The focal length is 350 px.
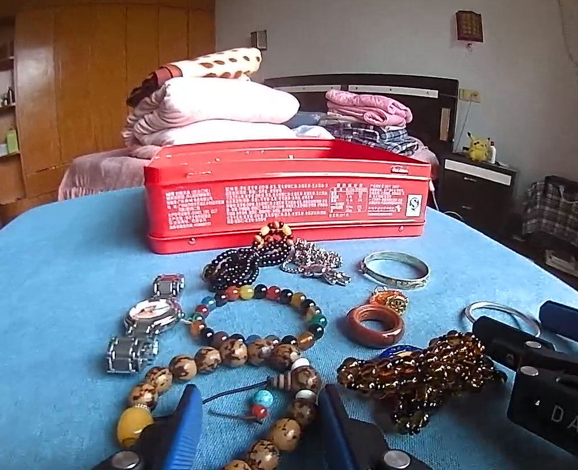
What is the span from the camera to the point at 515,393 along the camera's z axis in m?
0.089

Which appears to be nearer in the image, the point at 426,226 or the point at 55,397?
the point at 55,397

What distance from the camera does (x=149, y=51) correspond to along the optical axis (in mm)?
3185

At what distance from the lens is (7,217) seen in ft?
8.476

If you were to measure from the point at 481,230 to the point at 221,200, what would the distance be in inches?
85.42

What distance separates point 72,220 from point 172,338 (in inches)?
11.58

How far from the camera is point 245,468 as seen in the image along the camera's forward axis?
8.5 centimetres

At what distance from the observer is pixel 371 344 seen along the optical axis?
0.501ft

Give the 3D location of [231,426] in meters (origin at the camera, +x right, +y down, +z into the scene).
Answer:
(-0.020, 0.066, 0.107)

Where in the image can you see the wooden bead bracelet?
[237, 418]

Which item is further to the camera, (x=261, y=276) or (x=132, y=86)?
(x=132, y=86)

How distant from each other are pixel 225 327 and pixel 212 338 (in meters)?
0.016

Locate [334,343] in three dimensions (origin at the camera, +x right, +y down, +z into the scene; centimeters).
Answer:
(2.1, 5.0, 15.6)

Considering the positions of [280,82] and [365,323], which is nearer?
[365,323]

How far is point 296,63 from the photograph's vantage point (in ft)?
10.205

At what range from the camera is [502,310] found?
0.616 feet

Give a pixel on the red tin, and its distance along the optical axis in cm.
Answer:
[285, 196], 26.7 cm

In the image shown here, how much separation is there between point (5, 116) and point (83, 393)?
368.0 cm

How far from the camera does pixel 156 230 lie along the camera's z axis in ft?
0.821
